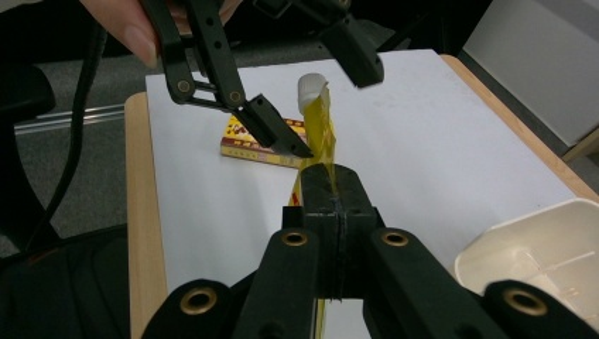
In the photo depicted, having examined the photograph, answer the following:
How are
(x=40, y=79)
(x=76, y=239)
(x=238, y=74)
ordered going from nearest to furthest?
(x=238, y=74) < (x=40, y=79) < (x=76, y=239)

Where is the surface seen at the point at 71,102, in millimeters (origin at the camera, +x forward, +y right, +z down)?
(1244, -929, -274)

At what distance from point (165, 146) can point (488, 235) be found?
35.2cm

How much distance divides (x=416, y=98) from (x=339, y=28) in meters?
0.353

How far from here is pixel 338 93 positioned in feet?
1.531

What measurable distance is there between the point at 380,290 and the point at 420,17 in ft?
5.093

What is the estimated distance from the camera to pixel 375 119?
1.447ft

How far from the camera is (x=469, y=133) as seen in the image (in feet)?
1.452

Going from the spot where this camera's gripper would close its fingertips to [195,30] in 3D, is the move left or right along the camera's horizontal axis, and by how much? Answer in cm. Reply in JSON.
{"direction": "left", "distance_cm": 5.7}

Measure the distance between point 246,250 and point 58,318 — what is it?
239mm

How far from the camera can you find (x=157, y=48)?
0.140m

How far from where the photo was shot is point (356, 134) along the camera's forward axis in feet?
1.372

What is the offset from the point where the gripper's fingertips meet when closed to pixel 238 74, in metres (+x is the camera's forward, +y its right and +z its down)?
(0.031, -0.037, -0.051)

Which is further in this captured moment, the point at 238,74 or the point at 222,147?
the point at 222,147

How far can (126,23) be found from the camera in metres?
0.136

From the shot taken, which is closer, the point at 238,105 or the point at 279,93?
the point at 238,105

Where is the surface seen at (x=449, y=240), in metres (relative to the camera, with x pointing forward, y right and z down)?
(0.335, 0.166, 0.079)

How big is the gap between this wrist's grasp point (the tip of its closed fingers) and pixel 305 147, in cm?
4.9

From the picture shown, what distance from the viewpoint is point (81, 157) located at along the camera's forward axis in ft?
3.632

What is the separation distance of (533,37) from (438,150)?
1.278m

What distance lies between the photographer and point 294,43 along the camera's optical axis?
1605mm

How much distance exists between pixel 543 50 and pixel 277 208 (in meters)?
1.474

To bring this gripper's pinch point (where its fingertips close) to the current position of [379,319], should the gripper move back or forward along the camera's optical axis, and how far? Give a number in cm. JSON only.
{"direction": "back", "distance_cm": 4.4}

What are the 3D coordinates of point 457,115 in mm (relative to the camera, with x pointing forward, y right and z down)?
(464, 241, -82)

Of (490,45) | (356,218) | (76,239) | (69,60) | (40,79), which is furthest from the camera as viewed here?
(490,45)

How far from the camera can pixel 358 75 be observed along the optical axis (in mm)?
182

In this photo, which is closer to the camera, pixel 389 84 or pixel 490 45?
pixel 389 84
